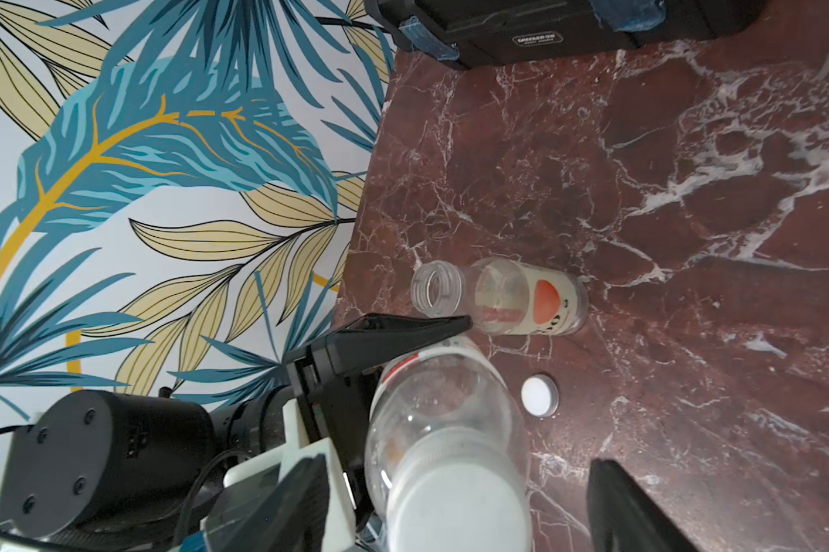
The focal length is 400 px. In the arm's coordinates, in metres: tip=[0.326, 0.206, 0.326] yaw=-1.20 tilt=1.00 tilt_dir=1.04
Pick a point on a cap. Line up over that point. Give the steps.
Cap: pixel (457, 534)
Where the gripper would land: (480, 472)
Error right in the image ≈ -0.006 m
Error up in the image ≈ -0.014 m
Image right, in the arm's axes = (cos(yaw), sin(yaw)) = (cos(-1.20), sin(-1.20)) = (0.362, -0.932)
Image up, in the arm's axes = (-sin(yaw), cos(yaw)) = (0.932, 0.362)
Move = error right × image right + error up × image up = -0.006 × (0.362, -0.932) + (-0.014) × (0.932, 0.362) = (-0.015, 0.001) m
Goal = tip + move = (0.326, 0.206) + (-0.015, 0.001) = (0.311, 0.207) m
Distance to move = √((-0.015)² + 0.001²) = 0.015 m
Lined up already (within 0.02 m)? 0.015 < 0.02, so yes
